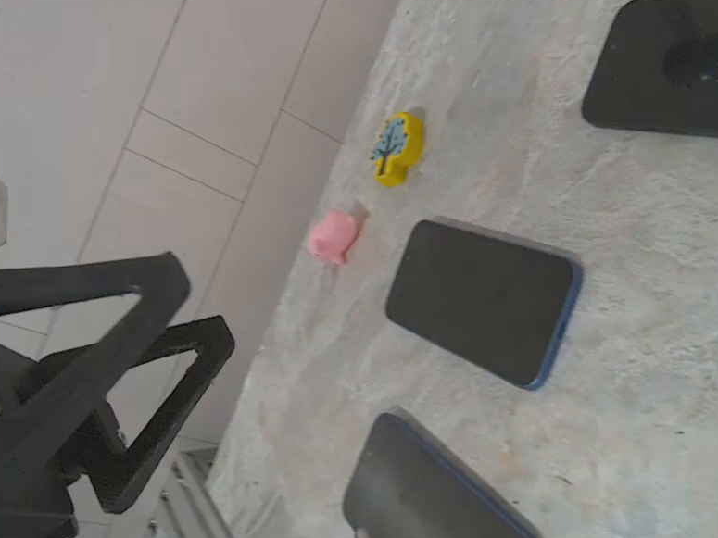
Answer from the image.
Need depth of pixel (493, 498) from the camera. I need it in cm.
33.6 cm.
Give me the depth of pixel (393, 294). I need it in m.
0.447 m.
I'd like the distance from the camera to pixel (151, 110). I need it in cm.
58.6 cm.
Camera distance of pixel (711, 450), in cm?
25.5 cm.
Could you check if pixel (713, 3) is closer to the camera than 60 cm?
Yes.
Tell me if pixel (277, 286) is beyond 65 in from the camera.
No.
